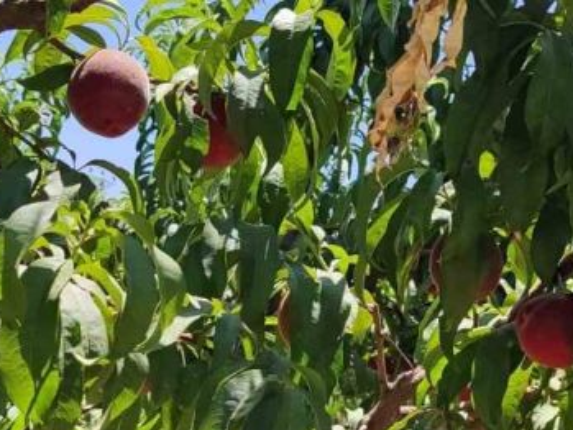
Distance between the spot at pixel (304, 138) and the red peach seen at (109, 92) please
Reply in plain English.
0.17 meters
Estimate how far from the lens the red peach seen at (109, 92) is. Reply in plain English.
Close to 1.36 meters.
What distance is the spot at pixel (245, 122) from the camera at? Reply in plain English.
Its depth is about 1.30 meters.
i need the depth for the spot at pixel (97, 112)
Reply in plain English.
Maybe 1.37 meters.
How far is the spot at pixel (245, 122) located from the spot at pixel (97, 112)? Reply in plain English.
Roughly 0.13 meters in a straight line.
